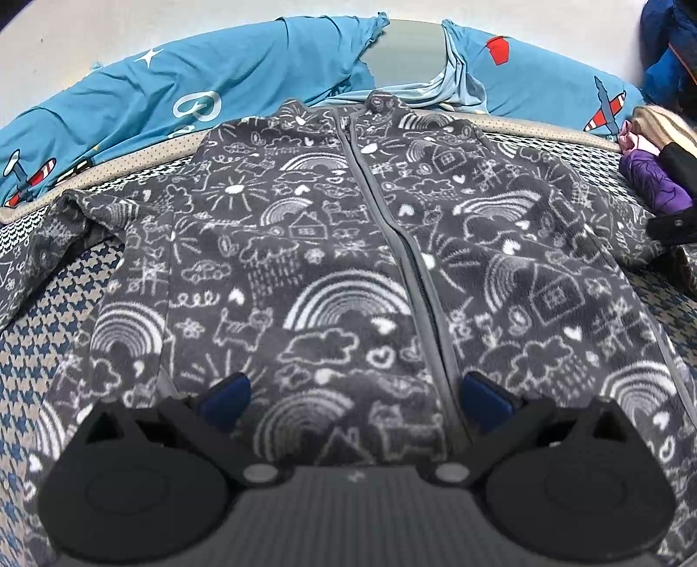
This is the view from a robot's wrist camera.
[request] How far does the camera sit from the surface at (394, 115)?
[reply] Approx. 0.339 m
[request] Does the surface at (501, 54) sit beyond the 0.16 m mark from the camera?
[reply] Yes
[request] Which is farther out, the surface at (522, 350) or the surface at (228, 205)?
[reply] The surface at (228, 205)
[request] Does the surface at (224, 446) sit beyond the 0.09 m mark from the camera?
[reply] No
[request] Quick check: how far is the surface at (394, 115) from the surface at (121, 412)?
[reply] Approx. 0.384 m
